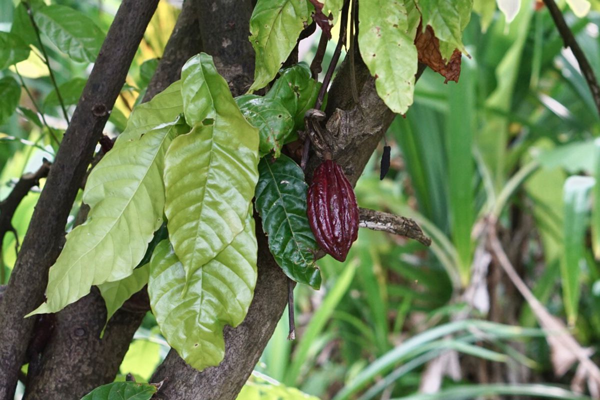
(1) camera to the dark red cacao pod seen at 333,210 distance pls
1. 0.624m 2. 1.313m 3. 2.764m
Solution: 2
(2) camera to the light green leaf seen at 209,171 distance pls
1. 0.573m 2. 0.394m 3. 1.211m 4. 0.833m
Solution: 3
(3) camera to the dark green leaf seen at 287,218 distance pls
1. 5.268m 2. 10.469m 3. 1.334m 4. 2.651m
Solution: 3
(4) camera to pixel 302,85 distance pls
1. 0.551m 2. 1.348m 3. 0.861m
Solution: 2
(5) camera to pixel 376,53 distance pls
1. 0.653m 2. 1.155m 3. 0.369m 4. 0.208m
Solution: 2
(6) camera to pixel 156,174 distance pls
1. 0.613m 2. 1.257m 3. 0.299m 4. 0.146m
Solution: 2
